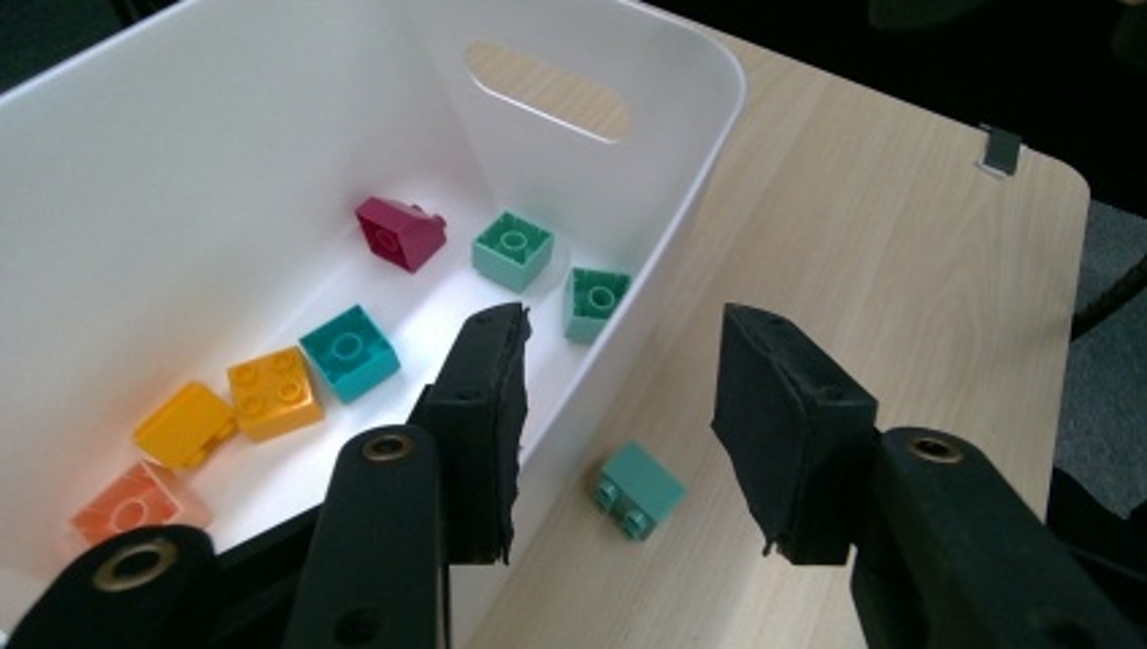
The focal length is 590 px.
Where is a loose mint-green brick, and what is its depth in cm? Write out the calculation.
Pixel: (639, 490)
Edge pixels: (605, 460), (662, 517)
Size in pixels = √((662 − 605)² + (517 − 460)²) = 81 px
True size ≈ 3.2 cm
Depth = focal length × true size / size in pixels = 590 × 3.2 / 81 = 23.3 cm
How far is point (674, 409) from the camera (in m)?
0.290
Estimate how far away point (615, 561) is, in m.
0.250
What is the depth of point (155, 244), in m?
0.223
